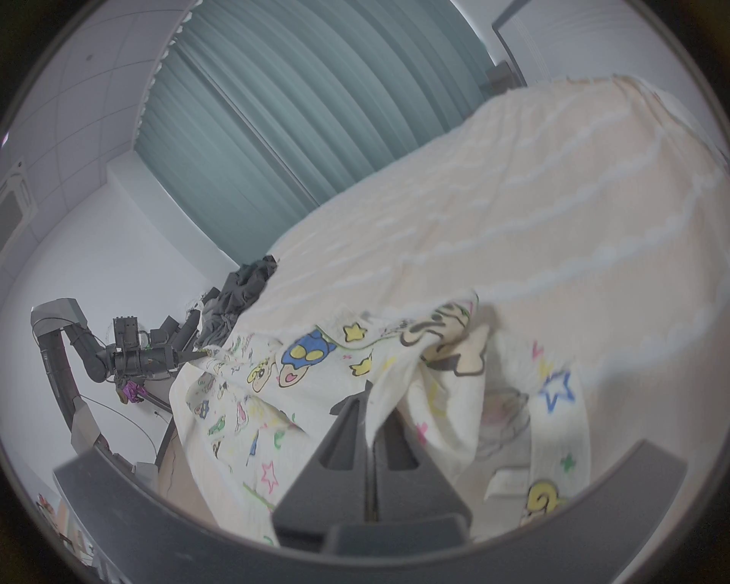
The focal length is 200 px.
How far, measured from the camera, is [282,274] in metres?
0.61

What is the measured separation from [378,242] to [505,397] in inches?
11.22

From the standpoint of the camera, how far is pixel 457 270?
0.18 m

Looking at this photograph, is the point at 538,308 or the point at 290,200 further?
the point at 290,200

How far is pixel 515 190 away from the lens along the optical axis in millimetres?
185

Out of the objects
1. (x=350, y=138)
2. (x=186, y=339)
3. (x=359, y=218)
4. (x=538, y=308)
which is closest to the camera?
(x=538, y=308)

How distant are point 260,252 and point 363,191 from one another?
1.92 metres

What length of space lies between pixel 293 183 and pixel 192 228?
1.67 metres

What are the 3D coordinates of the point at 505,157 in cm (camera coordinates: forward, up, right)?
(23.1, 21.1, 22.2)

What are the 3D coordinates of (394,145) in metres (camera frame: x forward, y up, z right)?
(1.199, 1.041, 0.211)

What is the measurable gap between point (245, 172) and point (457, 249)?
2081 mm

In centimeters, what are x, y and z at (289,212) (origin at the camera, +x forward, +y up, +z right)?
(176.1, 77.3, -73.0)

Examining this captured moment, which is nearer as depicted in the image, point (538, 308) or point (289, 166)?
point (538, 308)

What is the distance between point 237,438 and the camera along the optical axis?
17.9cm

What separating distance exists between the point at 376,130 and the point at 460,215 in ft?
4.50

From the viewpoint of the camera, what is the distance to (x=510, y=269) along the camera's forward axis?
14.4 cm

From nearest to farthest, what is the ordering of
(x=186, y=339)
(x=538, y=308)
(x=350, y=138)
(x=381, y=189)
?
(x=538, y=308)
(x=381, y=189)
(x=350, y=138)
(x=186, y=339)

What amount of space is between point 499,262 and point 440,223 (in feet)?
0.38

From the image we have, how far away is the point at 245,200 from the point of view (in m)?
1.72

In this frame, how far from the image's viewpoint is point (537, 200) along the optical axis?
0.15 meters

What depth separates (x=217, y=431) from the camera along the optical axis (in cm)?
21.4

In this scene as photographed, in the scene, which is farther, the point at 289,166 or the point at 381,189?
the point at 289,166

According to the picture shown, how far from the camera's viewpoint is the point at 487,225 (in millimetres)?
191
